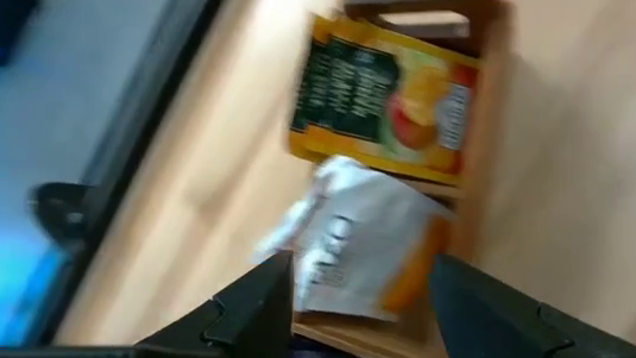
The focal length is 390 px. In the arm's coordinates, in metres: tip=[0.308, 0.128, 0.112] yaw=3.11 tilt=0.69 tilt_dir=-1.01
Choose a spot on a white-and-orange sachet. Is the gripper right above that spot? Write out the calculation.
White-and-orange sachet: pixel (356, 245)
Spot straight below the gripper: (440, 279)
Offset right in the picture ≈ -0.026 m
Offset up in the picture ≈ 0.015 m
Picture right, in the arm's axes = (cos(yaw), sin(yaw)) = (cos(3.11), sin(3.11)) = (-1.000, 0.032)
Picture up, in the arm's axes = (-sin(yaw), cos(yaw)) = (-0.032, -1.000)
Move = offset right · picture right + offset up · picture up = -0.026 · (-1.000, 0.032) + 0.015 · (-0.032, -1.000) = (0.026, -0.016) m
Goal = tip + move = (0.308, 0.128) + (0.026, -0.016) = (0.334, 0.112) m
Distance to move = √(0.026² + (-0.016)²) = 0.031 m
Lined up (within 0.02 m)? 0.031 ≥ 0.02, so no
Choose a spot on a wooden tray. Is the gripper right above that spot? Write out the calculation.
Wooden tray: pixel (473, 130)
Spot straight below the gripper: (440, 279)
Offset right in the picture ≈ 0.027 m
Offset up in the picture ≈ 0.060 m
Picture right, in the arm's axes = (cos(yaw), sin(yaw)) = (cos(3.11), sin(3.11)) = (-1.000, 0.032)
Picture up, in the arm's axes = (-sin(yaw), cos(yaw)) = (-0.032, -1.000)
Move = offset right · picture right + offset up · picture up = 0.027 · (-1.000, 0.032) + 0.060 · (-0.032, -1.000) = (-0.029, -0.059) m
Goal = tip + move = (0.308, 0.128) + (-0.029, -0.059) = (0.279, 0.069) m
Distance to move = √((-0.029)² + (-0.059)²) = 0.066 m
Lined up (within 0.02 m)? 0.066 ≥ 0.02, so no
